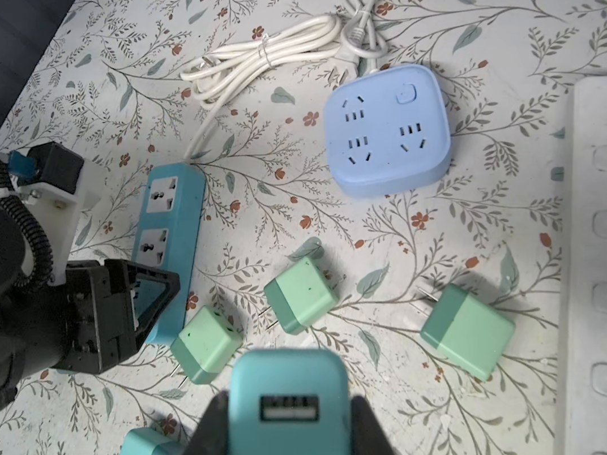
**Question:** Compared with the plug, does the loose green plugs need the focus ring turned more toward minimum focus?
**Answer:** no

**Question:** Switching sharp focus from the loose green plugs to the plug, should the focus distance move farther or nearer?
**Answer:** nearer

